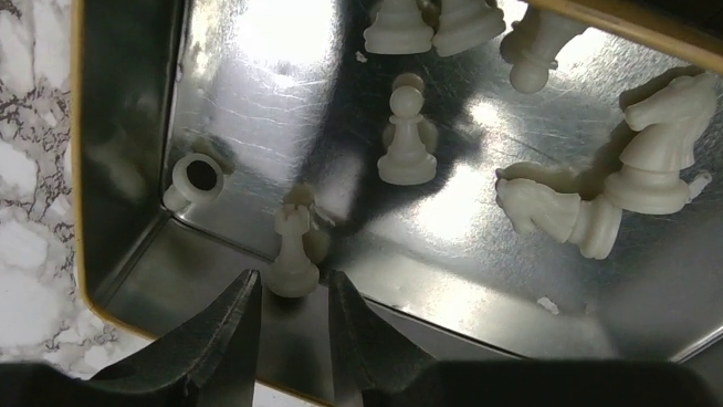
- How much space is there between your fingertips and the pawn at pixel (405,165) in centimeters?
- The separation between the fingertips and the pawn at pixel (405,165) measures 4.9 centimeters.
